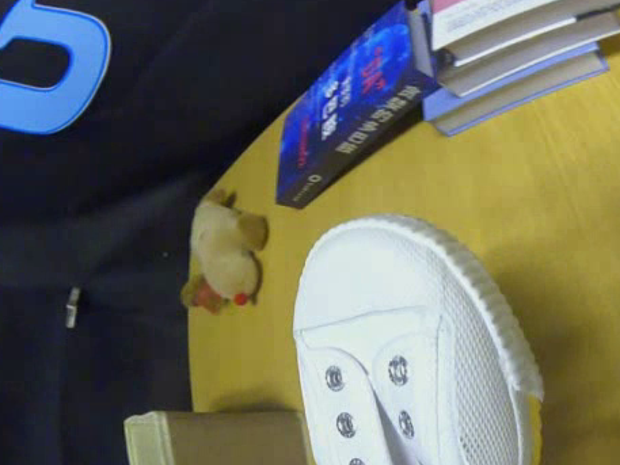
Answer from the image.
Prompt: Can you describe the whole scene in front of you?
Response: I see a yellowish tabletop with a curved edge, holding a white lace-up style shoe, a small tan plush toy with a red nose, and several books, including a dark blue one. Part of a brownish box-like object with a pale edge shows at the bottom. Beyond the table it is mostly dark, with a bright blue shape in the upper left corner.

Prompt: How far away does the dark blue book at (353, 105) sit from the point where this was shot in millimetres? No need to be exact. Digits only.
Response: 453

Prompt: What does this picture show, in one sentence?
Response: It shows a white shoe, a little plush toy and some books on a yellowish table against a dark background.

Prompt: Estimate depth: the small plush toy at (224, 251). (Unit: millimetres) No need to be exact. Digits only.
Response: 638

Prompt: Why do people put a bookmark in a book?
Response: They use it to find the page where they stopped reading.

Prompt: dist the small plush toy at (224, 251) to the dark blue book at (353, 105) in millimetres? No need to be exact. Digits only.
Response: 302

